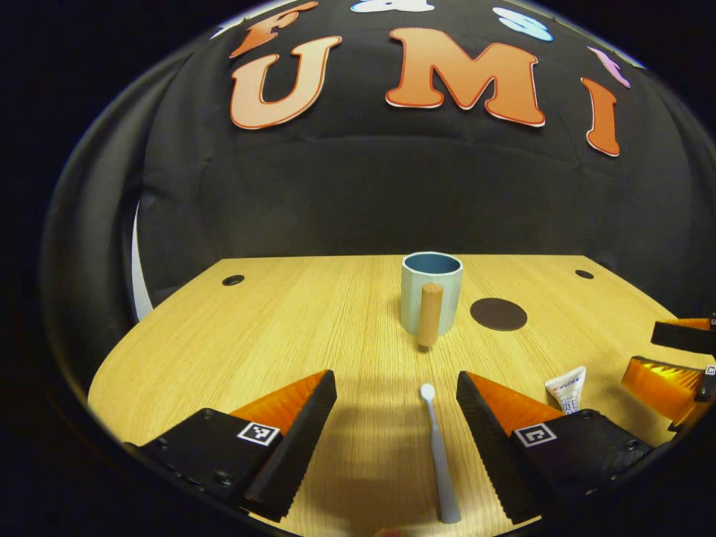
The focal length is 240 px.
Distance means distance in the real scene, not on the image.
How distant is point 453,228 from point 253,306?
0.444 m

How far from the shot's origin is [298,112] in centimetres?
38.7

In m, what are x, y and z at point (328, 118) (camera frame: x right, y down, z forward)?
(-0.072, -0.342, 0.390)

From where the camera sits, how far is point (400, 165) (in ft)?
1.424

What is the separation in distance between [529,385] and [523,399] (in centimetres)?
13.9

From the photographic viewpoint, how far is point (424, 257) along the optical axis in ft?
0.968

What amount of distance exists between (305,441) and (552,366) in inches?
10.35

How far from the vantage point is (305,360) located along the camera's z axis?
24.9 centimetres

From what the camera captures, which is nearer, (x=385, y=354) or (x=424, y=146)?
(x=385, y=354)

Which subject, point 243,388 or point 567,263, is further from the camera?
point 567,263

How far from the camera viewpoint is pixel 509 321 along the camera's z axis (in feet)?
0.883

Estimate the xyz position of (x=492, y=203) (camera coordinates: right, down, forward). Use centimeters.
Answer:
(29.2, -16.6, 44.9)

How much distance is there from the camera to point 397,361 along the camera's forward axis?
0.779ft

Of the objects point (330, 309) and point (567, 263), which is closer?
point (330, 309)

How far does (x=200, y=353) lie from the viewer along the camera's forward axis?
25.5 centimetres

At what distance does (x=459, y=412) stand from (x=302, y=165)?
0.533 m

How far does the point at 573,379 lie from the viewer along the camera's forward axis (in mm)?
136
